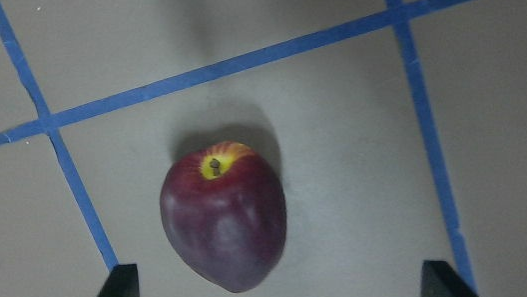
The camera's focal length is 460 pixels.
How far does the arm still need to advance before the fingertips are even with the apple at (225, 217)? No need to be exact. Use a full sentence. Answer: The apple at (225, 217) lies ahead of the gripper tips, along the gripper axis, by 9 centimetres.
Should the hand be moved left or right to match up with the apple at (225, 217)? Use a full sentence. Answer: The side of the gripper that the apple at (225, 217) is on is the left.
